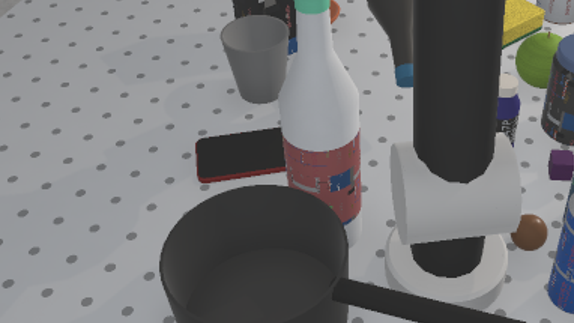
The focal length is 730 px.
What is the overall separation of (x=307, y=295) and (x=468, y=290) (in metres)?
0.163

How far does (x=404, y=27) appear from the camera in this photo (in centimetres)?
86.7

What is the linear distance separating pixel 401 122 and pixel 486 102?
352mm

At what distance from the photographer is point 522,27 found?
103.7cm

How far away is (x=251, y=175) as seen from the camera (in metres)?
0.882

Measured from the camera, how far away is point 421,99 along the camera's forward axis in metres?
0.601

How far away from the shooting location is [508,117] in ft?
2.730

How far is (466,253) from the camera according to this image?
682 millimetres

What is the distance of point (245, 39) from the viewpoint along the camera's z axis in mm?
994

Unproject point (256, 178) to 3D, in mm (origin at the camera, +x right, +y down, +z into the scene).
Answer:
(-35, 20, 884)

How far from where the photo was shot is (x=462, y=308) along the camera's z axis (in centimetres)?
58.1

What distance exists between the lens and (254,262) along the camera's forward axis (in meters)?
0.784

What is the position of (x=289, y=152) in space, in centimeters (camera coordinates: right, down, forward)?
(0.3, -0.9, 70.8)

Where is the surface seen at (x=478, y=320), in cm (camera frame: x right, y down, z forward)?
(15.3, 12.7, 56.8)
